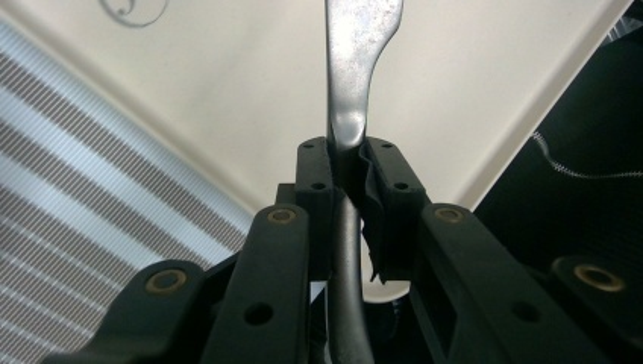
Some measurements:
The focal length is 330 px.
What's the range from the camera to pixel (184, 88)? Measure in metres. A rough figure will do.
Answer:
0.16 metres
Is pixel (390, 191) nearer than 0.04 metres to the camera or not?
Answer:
Nope
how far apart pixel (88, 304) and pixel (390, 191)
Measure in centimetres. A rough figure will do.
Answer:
16 centimetres
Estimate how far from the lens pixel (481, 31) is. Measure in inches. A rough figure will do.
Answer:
8 inches
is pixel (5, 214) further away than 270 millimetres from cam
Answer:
Nope
